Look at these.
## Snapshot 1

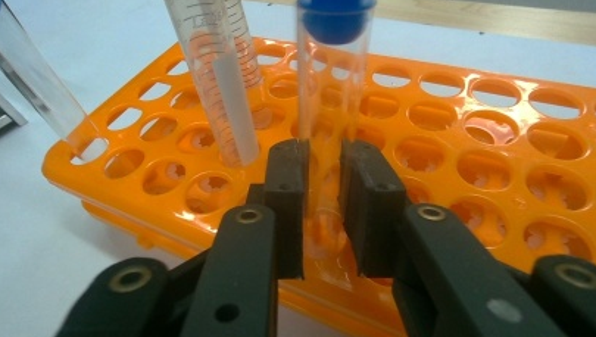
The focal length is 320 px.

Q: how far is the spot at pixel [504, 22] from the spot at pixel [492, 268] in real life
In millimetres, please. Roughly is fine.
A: I get 333 mm.
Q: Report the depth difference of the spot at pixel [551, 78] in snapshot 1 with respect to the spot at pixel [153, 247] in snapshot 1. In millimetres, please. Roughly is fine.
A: It's 52 mm farther away.
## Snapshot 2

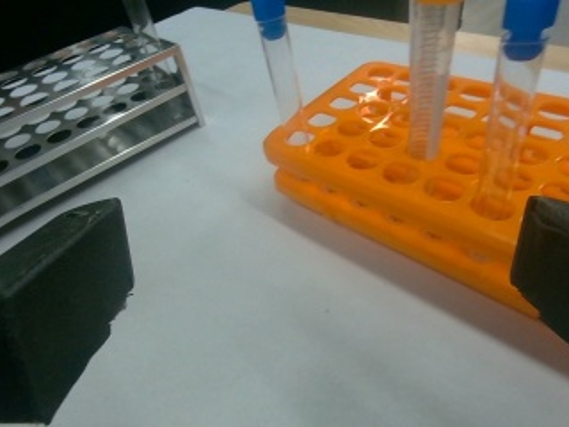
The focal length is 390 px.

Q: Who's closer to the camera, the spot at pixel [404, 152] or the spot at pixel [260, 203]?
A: The spot at pixel [404, 152] sits closer.
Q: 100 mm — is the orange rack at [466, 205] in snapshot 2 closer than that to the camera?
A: No
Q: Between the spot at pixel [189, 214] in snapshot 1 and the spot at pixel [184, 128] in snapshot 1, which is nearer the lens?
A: The spot at pixel [189, 214] in snapshot 1, it seems.
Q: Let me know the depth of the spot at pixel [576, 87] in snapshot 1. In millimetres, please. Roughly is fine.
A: 135 mm from the camera.
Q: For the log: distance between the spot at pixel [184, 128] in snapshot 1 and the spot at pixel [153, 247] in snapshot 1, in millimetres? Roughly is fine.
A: Looks like 64 mm.
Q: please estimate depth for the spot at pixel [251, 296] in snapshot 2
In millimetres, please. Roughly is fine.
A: About 212 mm.
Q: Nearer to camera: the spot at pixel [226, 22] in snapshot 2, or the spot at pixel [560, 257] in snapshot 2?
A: The spot at pixel [560, 257] in snapshot 2 is in front.
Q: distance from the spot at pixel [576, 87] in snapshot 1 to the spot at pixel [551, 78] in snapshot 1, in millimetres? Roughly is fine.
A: Just about 97 mm.
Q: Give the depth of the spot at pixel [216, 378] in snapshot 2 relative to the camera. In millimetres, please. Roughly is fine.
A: Roughly 182 mm.
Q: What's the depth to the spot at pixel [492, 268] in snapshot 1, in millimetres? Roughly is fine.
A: Close to 56 mm.
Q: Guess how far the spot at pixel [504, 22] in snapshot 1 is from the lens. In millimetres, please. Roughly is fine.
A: About 302 mm from the camera.
